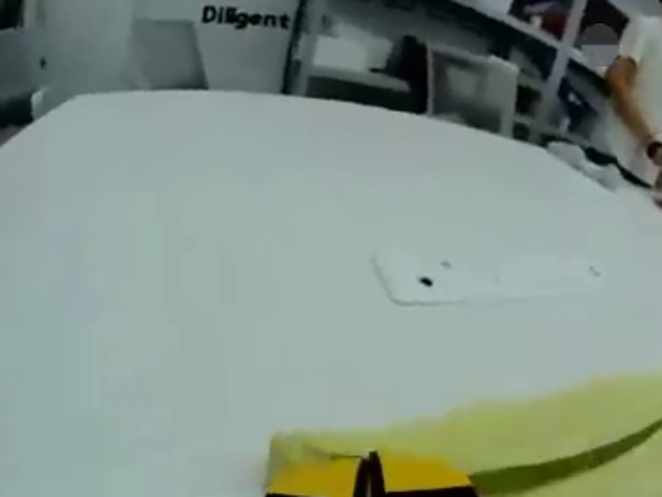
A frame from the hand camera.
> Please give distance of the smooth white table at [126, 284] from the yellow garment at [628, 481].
12.2 inches
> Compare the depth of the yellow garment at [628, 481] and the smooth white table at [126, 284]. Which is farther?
the smooth white table
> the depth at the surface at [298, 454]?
5.1 inches
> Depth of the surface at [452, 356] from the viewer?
8.0 inches
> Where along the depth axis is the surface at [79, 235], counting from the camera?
9.4 inches
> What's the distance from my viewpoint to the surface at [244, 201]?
12.4 inches
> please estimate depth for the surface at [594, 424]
6.2 inches
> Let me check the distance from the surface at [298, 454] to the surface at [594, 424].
6.4 inches
